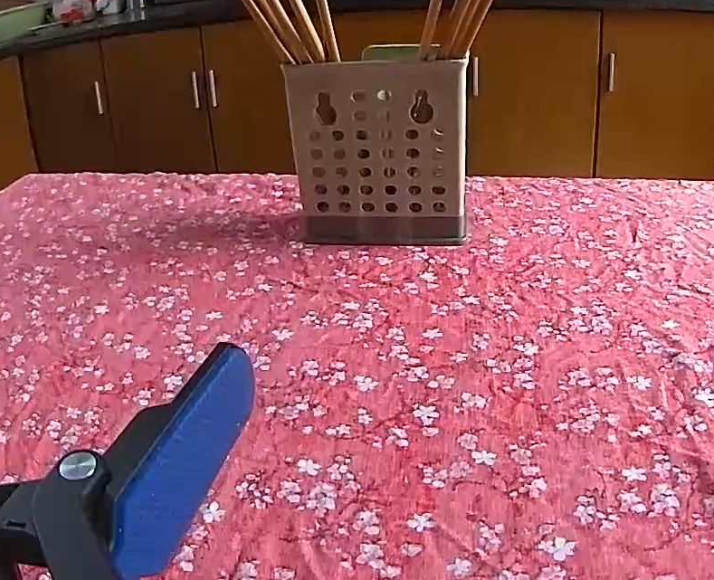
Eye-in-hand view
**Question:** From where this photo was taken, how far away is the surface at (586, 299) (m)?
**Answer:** 0.346

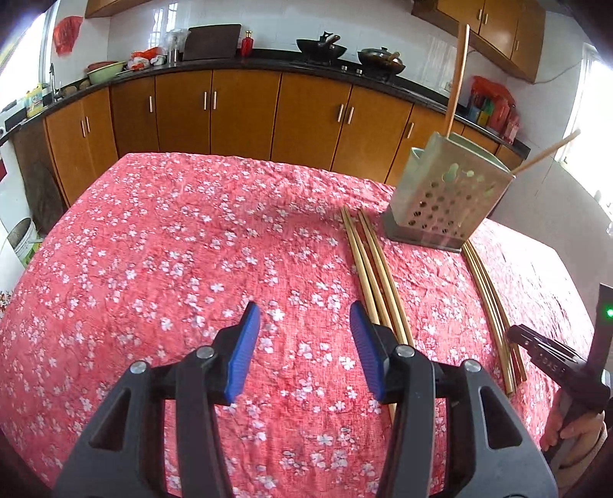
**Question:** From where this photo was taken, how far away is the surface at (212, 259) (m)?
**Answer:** 0.211

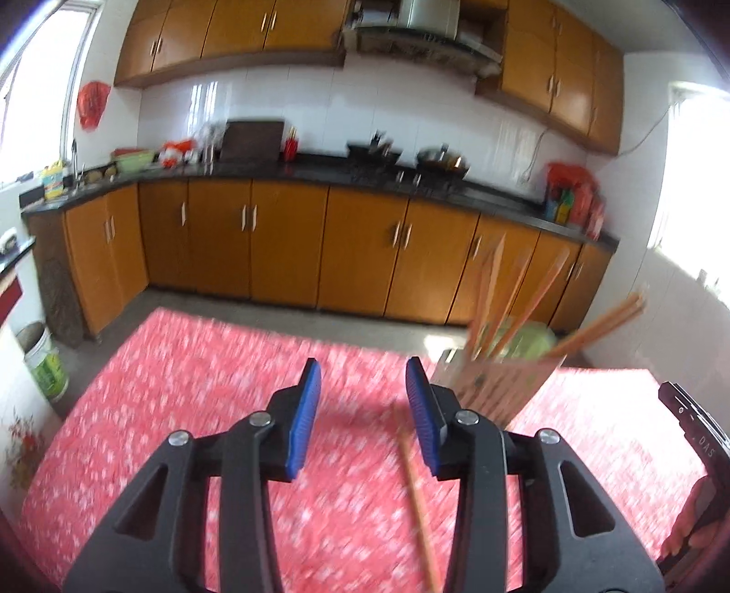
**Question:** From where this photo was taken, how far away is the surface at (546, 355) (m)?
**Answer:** 0.250

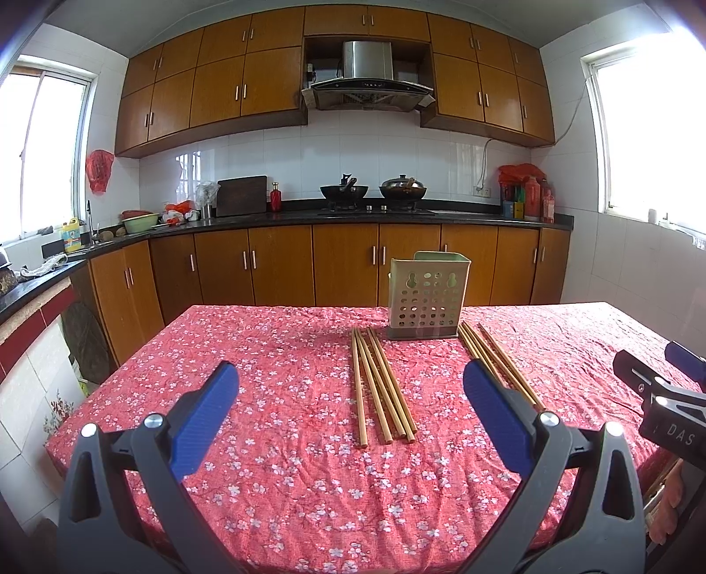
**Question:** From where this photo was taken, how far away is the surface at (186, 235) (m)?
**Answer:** 1.460

